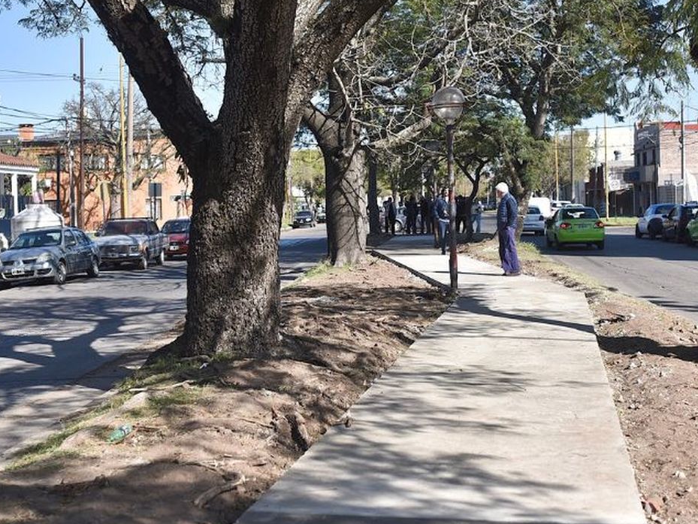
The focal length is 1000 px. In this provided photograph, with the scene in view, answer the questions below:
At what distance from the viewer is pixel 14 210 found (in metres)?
48.5

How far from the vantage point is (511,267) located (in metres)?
18.9

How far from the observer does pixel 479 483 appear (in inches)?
213

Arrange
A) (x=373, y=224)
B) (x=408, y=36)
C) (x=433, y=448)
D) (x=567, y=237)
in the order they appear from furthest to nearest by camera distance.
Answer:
(x=373, y=224) > (x=567, y=237) > (x=408, y=36) > (x=433, y=448)

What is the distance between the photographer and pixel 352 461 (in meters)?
5.92

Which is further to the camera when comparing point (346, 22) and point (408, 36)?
point (408, 36)

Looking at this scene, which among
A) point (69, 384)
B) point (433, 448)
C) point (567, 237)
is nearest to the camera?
point (433, 448)

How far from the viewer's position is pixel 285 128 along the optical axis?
8.85 m

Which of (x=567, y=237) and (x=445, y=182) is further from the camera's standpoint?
(x=445, y=182)

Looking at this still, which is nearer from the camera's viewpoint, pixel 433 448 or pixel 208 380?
pixel 433 448

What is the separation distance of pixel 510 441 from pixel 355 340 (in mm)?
4425

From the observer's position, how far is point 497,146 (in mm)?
28850

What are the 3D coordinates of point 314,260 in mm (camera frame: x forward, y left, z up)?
(31180, 1072, 50)

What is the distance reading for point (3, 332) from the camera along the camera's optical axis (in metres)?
15.2

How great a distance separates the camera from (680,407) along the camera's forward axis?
757cm

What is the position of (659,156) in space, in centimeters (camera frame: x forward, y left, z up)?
(7918, -2470, 837)

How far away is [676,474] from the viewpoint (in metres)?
5.79

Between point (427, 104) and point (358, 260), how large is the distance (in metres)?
6.56

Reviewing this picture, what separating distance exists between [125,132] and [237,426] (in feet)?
164

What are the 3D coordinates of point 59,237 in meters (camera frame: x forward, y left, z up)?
(26.21, 7.53, 0.65)

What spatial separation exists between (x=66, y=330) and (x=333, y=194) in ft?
28.5

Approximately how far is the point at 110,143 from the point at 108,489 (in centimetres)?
5912

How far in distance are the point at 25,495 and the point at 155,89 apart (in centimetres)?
465
